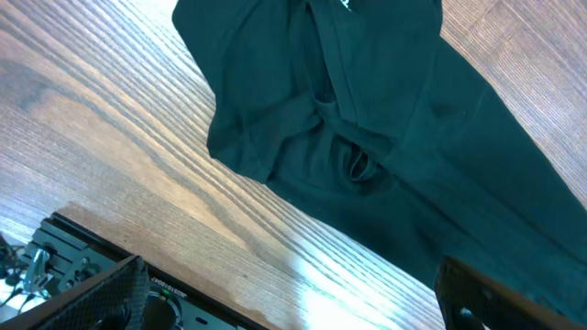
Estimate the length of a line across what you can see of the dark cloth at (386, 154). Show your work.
Real size ≈ 22.3 cm
Opposite edges: (342, 230), (451, 46)
Size in the image = √((451 − 342)² + (230 − 46)²) = 214 px
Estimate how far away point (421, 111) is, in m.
0.293
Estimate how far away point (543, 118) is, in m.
0.323
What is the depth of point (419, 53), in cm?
27.9
